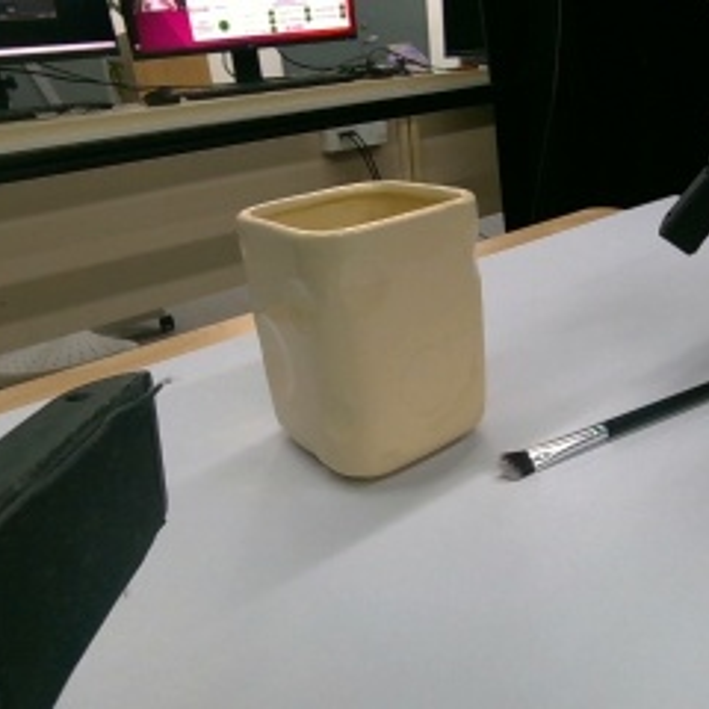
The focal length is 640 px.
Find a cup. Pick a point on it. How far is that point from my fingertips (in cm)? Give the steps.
Where the fingertips would meet: pixel (454, 396), depth ≈ 11.4 cm
Cup: pixel (370, 323), depth ≈ 23.9 cm
Ahead = object depth − fingertip depth = 23.9 − 11.4 = 12.5 cm
Right of the fingertips ≈ -2.1 cm
Down from the fingertips ≈ -1.9 cm
Distance = √(ahead² + right² + down²) = √(12.5² + (-2.1)² + (-1.9)²) = 12.8 cm
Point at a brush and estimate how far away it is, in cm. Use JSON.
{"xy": [630, 423], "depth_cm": 28.8}
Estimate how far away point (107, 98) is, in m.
1.882
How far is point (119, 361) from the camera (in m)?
0.470
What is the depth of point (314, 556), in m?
0.236
